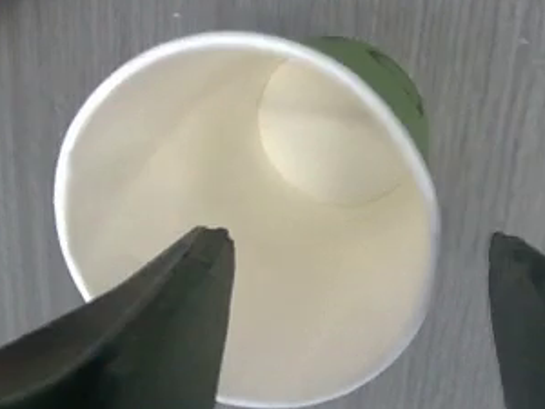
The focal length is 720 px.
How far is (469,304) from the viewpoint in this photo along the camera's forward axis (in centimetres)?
26.9

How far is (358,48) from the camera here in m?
0.234

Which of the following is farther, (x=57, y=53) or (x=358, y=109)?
(x=57, y=53)

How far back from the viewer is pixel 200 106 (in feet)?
0.668

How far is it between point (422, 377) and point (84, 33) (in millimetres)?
190

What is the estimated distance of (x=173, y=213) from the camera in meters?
0.205

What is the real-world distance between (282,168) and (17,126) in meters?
0.118

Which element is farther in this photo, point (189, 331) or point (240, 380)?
point (240, 380)

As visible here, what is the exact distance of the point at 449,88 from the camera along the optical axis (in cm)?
24.2

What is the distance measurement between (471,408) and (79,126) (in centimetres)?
20.1

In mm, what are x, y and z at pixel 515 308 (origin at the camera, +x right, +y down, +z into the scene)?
(41, 17, 117)

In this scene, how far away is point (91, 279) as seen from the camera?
7.14 inches

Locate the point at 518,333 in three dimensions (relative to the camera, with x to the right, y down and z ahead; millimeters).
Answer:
(41, 22, 116)

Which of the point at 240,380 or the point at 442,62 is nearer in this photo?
the point at 240,380

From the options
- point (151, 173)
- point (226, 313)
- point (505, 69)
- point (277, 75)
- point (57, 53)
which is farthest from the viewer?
point (57, 53)

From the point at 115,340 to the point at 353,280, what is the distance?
5.03 inches

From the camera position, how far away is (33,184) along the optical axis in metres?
0.317

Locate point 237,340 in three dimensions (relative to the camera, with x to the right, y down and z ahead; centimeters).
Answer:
(-0.9, 3.6, 19.4)

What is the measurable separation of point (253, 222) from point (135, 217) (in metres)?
0.050

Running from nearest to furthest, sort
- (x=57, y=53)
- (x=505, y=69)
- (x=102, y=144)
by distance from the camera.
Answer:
(x=102, y=144) < (x=505, y=69) < (x=57, y=53)

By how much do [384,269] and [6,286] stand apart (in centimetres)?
20.6

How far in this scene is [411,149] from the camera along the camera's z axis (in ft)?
0.479

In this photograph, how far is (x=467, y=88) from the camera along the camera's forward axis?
24.0 cm
